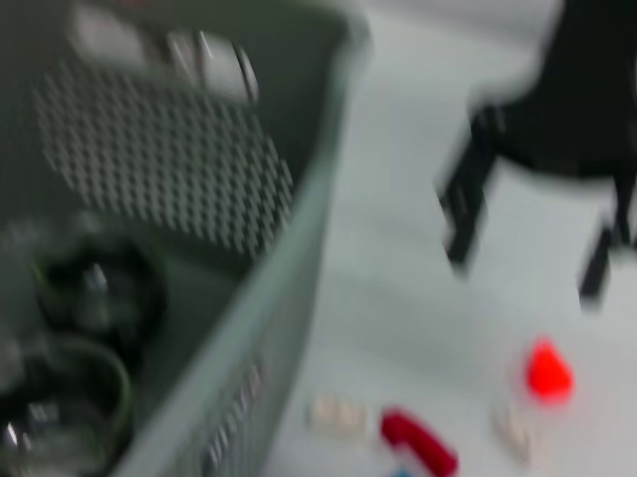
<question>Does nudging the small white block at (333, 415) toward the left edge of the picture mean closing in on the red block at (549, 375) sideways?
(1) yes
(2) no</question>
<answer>(2)</answer>
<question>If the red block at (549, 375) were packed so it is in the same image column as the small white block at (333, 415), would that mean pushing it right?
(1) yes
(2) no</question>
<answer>(2)</answer>
